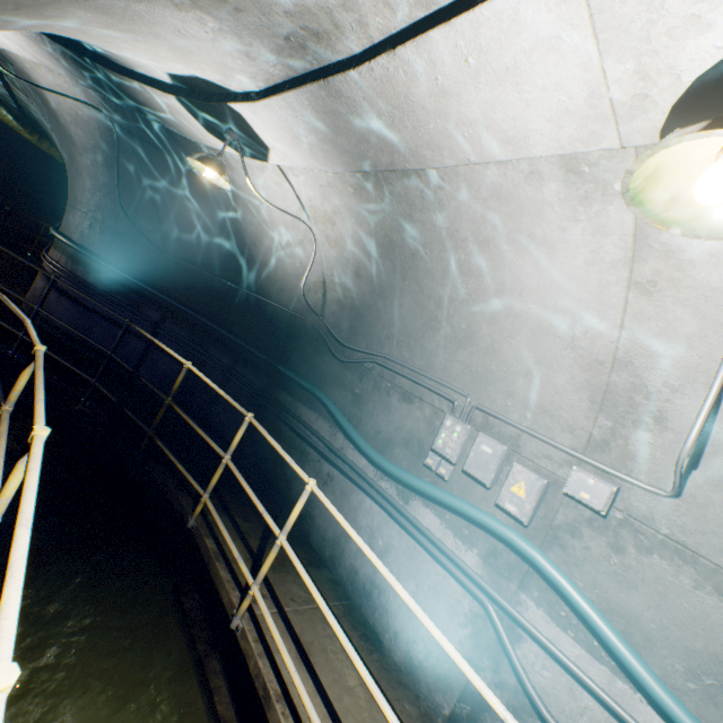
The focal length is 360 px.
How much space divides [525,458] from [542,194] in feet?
6.87

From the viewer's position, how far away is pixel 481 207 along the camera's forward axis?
107 inches

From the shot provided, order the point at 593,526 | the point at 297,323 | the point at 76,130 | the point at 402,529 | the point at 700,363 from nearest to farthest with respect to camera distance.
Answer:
the point at 700,363 < the point at 593,526 < the point at 402,529 < the point at 297,323 < the point at 76,130

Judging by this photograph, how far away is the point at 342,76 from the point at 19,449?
6060 millimetres

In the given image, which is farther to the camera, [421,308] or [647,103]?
[421,308]

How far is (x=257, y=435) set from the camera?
5.53m

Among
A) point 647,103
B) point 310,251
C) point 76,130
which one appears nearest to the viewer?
point 647,103

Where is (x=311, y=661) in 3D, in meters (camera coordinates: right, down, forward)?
(-0.40, 2.39, 2.88)

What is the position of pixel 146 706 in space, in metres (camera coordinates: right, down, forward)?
(-1.74, 2.79, 2.92)

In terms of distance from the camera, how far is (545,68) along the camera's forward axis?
1.53m

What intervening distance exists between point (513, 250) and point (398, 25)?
5.25 feet

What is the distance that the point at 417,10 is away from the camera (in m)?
1.69

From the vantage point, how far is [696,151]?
1138mm

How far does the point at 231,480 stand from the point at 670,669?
4.60 m

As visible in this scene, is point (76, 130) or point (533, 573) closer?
point (533, 573)

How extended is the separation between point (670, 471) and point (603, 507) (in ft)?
1.58

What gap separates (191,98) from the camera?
3578mm

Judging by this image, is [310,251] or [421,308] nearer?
[421,308]

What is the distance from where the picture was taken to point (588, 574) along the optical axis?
2646 millimetres

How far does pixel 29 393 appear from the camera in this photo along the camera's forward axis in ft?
17.9

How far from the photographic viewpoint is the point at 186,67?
3008mm

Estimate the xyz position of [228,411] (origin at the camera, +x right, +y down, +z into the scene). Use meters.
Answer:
(-2.16, 0.82, 5.88)

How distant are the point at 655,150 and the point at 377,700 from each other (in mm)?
2732
